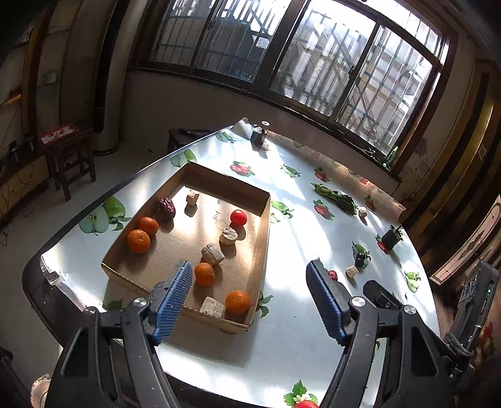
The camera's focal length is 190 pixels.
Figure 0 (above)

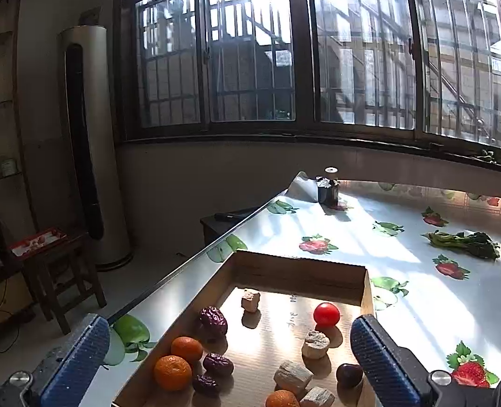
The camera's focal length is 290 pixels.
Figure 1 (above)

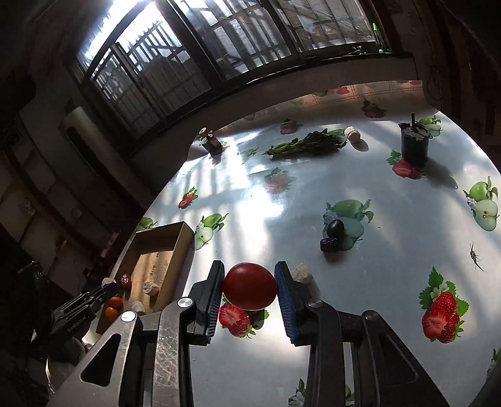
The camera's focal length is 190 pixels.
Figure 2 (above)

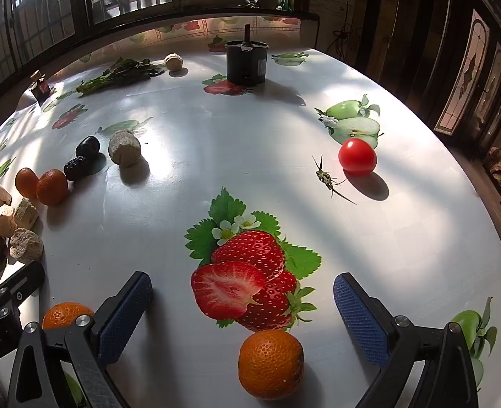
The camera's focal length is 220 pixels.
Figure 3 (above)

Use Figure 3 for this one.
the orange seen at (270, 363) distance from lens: 62 millimeters
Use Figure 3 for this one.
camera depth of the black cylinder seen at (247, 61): 246 millimeters
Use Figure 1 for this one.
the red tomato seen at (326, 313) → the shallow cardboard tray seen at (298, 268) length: 108 millimeters
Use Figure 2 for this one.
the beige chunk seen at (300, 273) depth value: 217 millimeters
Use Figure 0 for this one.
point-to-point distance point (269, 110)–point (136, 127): 1348 millimeters
